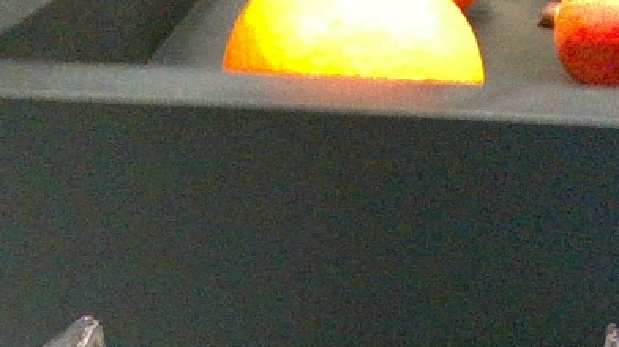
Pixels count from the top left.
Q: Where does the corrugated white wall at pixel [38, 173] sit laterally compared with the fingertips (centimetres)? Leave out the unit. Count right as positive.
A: Not visible.
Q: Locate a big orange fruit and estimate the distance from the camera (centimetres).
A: [352, 16], 19.9 cm
